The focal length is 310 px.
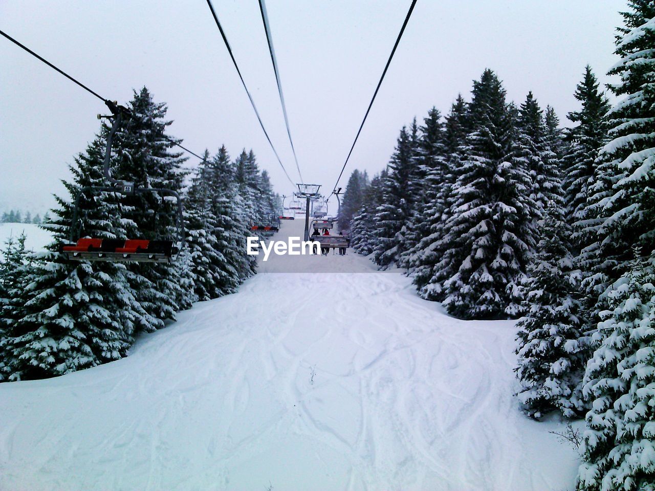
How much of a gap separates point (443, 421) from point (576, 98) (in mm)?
18009

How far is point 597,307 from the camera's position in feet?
22.8

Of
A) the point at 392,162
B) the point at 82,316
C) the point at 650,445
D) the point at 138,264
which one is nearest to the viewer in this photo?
the point at 650,445

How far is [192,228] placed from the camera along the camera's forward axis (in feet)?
65.3

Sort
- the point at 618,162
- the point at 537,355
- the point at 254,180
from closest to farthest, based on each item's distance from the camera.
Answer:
the point at 618,162 < the point at 537,355 < the point at 254,180

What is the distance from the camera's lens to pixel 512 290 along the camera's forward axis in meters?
12.9

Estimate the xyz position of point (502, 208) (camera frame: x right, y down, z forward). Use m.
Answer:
(8.50, -1.78, 15.06)

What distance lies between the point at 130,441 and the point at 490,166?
17744 mm

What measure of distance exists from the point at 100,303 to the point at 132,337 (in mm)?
2604

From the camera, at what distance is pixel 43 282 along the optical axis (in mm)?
10664

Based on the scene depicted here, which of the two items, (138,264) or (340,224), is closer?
(138,264)

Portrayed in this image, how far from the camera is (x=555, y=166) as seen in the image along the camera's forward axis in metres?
20.9

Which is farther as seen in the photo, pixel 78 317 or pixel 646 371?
pixel 78 317

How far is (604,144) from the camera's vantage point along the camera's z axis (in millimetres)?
11125

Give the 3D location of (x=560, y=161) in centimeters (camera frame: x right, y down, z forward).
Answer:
(1417, -510, 1888)

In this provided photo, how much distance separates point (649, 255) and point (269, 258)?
39.3m

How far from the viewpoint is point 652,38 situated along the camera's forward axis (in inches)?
250

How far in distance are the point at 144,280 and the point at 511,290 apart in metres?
16.2

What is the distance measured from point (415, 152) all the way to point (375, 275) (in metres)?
11.9

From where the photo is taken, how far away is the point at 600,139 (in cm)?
1212

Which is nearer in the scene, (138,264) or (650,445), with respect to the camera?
(650,445)

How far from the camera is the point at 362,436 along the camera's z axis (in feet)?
24.8

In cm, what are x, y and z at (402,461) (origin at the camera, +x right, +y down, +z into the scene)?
(167, 476, 684)
